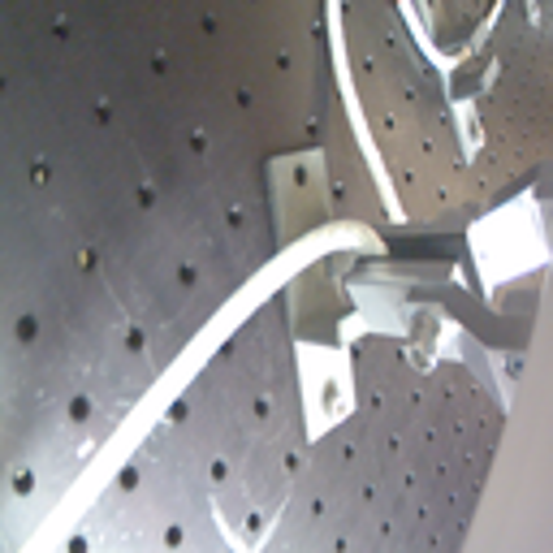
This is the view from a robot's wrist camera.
In this photo, of point (49, 282) and point (347, 503), the one closer to the camera is point (49, 282).
The camera sees point (477, 84) at a depth of 24 cm.
The distance between the camera and the fixture at (308, 291) comes out to 18 cm.
Point (110, 300) lies at roughly 14 cm from the camera.
